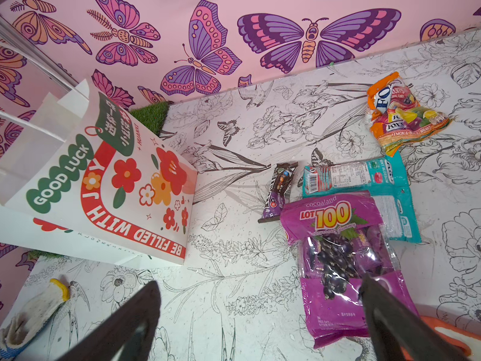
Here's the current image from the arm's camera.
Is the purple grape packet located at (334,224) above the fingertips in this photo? Yes.
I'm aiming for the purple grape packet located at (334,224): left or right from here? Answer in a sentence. To reach the purple grape packet located at (334,224), the hand has to go right.
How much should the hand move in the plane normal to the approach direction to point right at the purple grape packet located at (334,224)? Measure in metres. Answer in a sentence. It's 0.095m to the right and 0.082m down in the gripper's frame.
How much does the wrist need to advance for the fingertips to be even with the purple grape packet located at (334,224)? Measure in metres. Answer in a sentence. Only counting the approach direction, the purple grape packet located at (334,224) is forward of the fingertip plane by 0.148m.
